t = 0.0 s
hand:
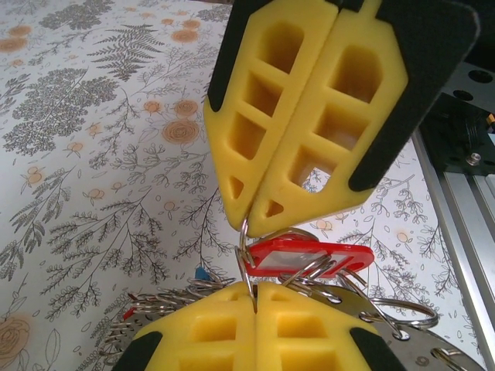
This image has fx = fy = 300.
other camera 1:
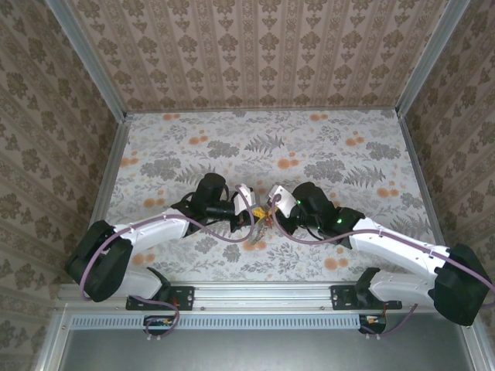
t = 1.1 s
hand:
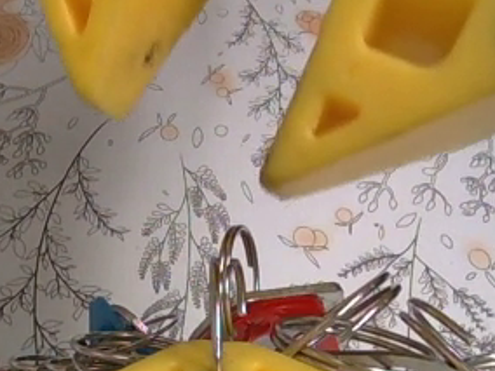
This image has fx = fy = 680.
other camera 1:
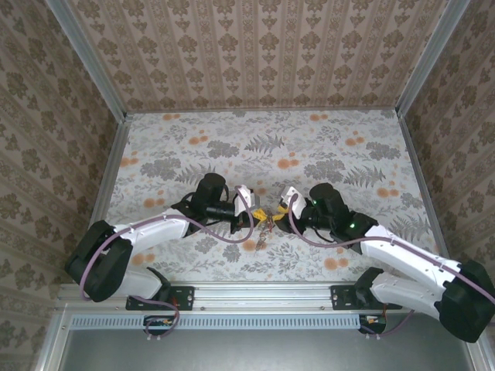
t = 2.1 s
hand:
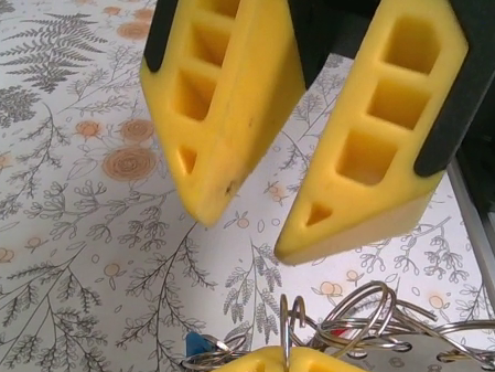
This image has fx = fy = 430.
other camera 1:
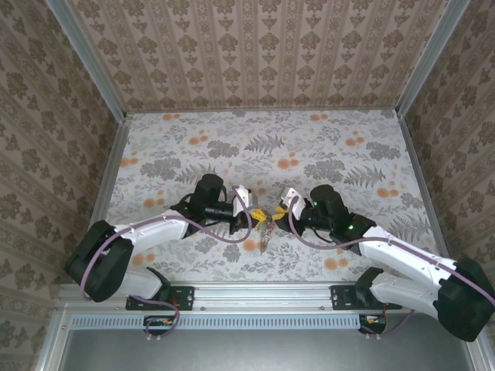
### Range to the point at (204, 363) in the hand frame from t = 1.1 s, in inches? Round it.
3

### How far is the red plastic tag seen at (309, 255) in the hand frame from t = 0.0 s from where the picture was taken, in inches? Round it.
4

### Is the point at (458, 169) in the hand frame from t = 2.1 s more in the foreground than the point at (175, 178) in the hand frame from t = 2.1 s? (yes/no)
No

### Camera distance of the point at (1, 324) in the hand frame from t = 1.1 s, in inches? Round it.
9

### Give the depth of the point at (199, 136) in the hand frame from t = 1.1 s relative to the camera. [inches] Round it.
12

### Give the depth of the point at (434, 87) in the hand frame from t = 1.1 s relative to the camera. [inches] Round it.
3

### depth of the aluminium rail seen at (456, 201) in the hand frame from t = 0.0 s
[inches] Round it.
11

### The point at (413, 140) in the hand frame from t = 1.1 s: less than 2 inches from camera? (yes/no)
No

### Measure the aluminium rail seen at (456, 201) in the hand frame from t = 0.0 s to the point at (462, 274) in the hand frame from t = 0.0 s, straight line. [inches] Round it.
3

